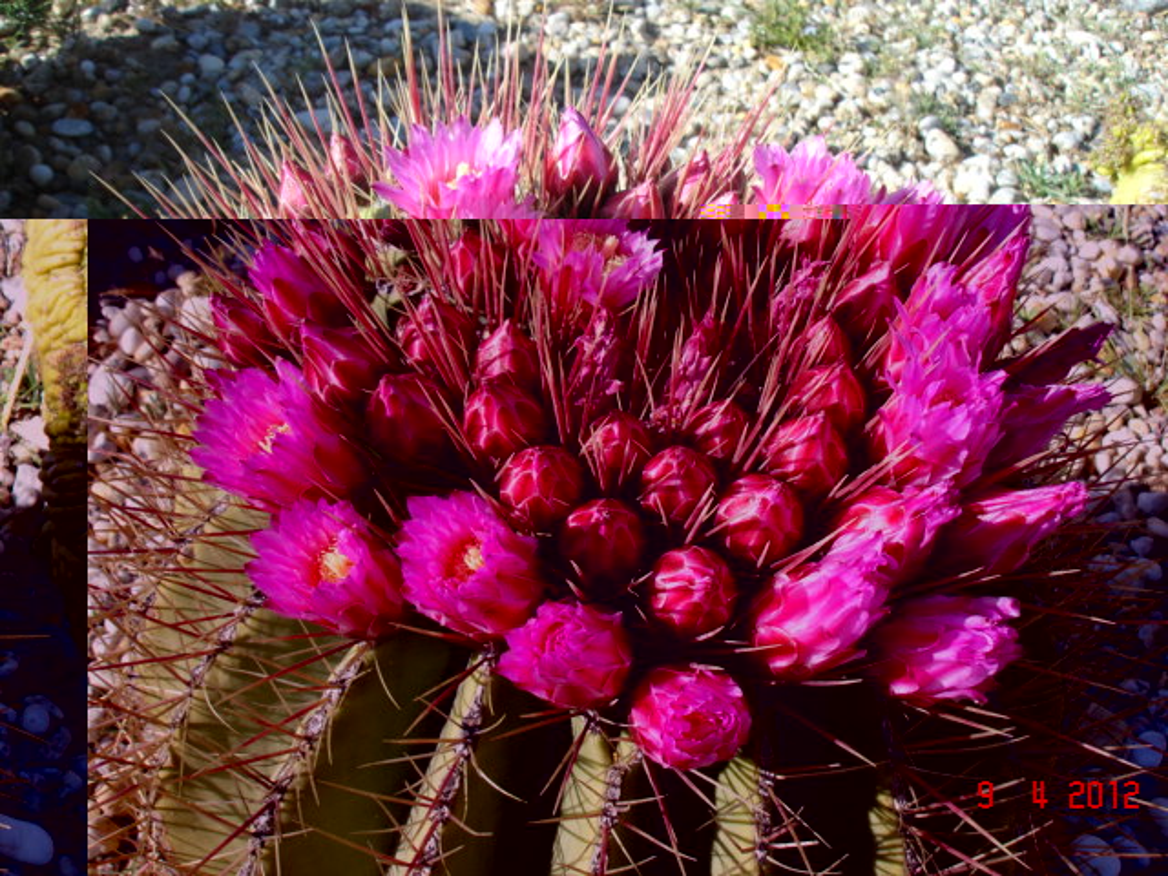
The pink flower at pixel (x=272, y=440): how wide (inches)? Digits only.

1.9

The pink flower at pixel (x=272, y=440) from the cluster of flower buds at pixel (x=654, y=435), distance (inches)? Digits only.

4.3

How long do you think the cluster of flower buds at pixel (x=654, y=435) is (inches)? Digits only.

9.7

what depth is the pink flower at pixel (x=272, y=440) at
I need it in inches. Digits only.

17.5

